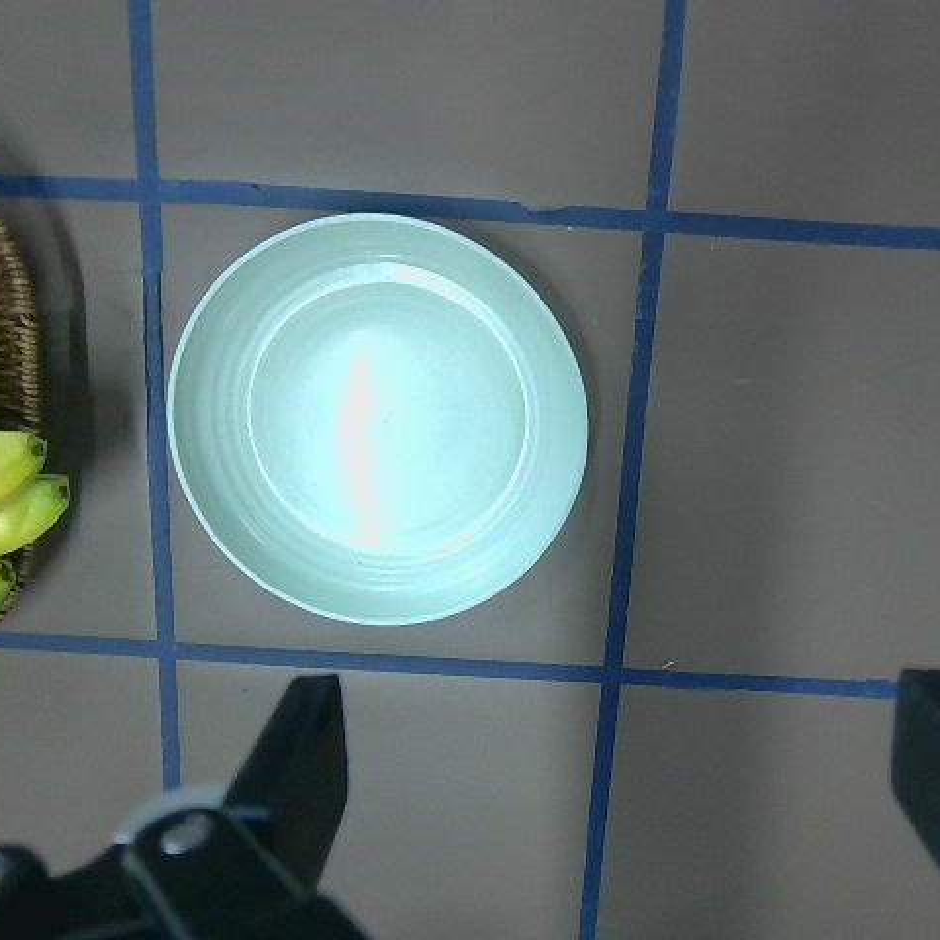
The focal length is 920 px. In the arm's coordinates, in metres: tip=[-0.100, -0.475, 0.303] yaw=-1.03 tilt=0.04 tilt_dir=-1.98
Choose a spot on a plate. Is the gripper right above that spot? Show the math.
Plate: pixel (376, 416)
Going straight down, the gripper lands at: (576, 408)
Gap right in the image ≈ -0.098 m
Gap up in the image ≈ -0.004 m
Image right, in the arm's axes = (cos(yaw), sin(yaw)) = (cos(-1.03), sin(-1.03)) = (0.515, -0.857)
Image up, in the arm's axes = (-sin(yaw), cos(yaw)) = (0.857, 0.515)
Move = gap right × image right + gap up × image up = -0.098 × (0.515, -0.857) + (-0.004) × (0.857, 0.515) = (-0.054, 0.082) m
New position = tip + move = (-0.100, -0.475) + (-0.054, 0.082) = (-0.154, -0.393) m
Length of the move = √((-0.054)² + 0.082²) = 0.098 m
Lined up (within 0.02 m)? 0.098 ≥ 0.02, so no
